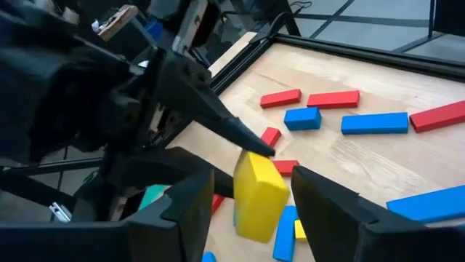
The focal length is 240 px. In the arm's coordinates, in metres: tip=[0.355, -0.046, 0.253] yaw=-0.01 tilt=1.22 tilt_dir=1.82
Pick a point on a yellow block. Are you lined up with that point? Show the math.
Yellow block: pixel (260, 188)
Spot straight below the gripper: (256, 172)
Error right in the picture ≈ 0.006 m
Error up in the picture ≈ -0.014 m
Picture right, in the arm's axes = (cos(yaw), sin(yaw)) = (cos(-0.01), sin(-0.01)) = (1.000, -0.010)
Picture up, in the arm's axes = (-sin(yaw), cos(yaw)) = (0.010, 1.000)
Move = error right · picture right + error up · picture up = 0.006 · (1.000, -0.010) + (-0.014) · (0.010, 1.000) = (0.006, -0.014) m
Goal = tip + move = (0.355, -0.046) + (0.006, -0.014) = (0.361, -0.060) m
Length of the move = √(0.006² + (-0.014)²) = 0.015 m
Lined up (within 0.02 m)? 0.015 < 0.02, so yes
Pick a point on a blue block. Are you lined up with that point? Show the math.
Blue block: pixel (438, 206)
Spot straight below the gripper: (256, 172)
Error right in the picture ≈ 0.094 m
Error up in the picture ≈ 0.062 m (measured in the arm's xy plane; from this camera angle, the point appears below the landing spot)
Picture right, in the arm's axes = (cos(yaw), sin(yaw)) = (cos(-0.01), sin(-0.01)) = (1.000, -0.010)
Picture up, in the arm's axes = (-sin(yaw), cos(yaw)) = (0.010, 1.000)
Move = error right · picture right + error up · picture up = 0.094 · (1.000, -0.010) + 0.062 · (0.010, 1.000) = (0.095, 0.061) m
Goal = tip + move = (0.355, -0.046) + (0.095, 0.061) = (0.450, 0.015) m
Length of the move = √(0.095² + 0.061²) = 0.113 m
Lined up (within 0.02 m)? 0.113 ≥ 0.02, so no
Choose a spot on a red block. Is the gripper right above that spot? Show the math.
Red block: pixel (434, 118)
Spot straight below the gripper: (256, 172)
Error right in the picture ≈ 0.149 m
Error up in the picture ≈ 0.175 m
Picture right, in the arm's axes = (cos(yaw), sin(yaw)) = (cos(-0.01), sin(-0.01)) = (1.000, -0.010)
Picture up, in the arm's axes = (-sin(yaw), cos(yaw)) = (0.010, 1.000)
Move = error right · picture right + error up · picture up = 0.149 · (1.000, -0.010) + 0.175 · (0.010, 1.000) = (0.151, 0.174) m
Goal = tip + move = (0.355, -0.046) + (0.151, 0.174) = (0.506, 0.128) m
Length of the move = √(0.151² + 0.174²) = 0.230 m
Lined up (within 0.02 m)? 0.230 ≥ 0.02, so no
